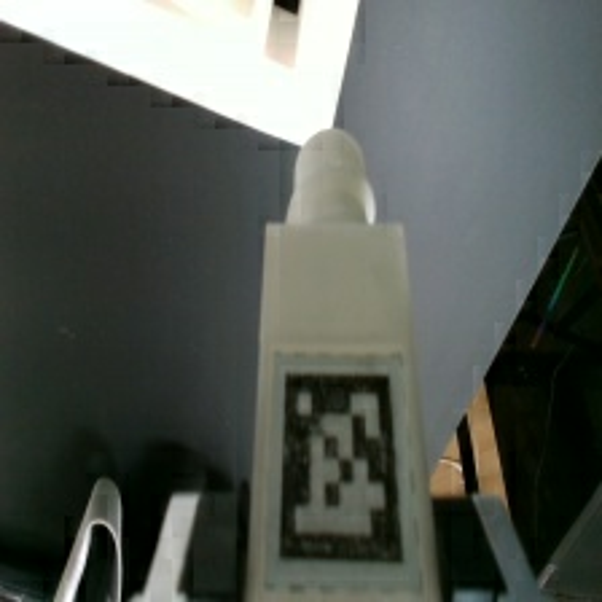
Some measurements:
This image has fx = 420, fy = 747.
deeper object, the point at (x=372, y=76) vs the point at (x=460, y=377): the point at (x=460, y=377)
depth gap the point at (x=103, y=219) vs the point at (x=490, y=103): 0.036 m
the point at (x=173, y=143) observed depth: 0.229 m
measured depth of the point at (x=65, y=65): 0.211 m
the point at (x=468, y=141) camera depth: 0.224 m
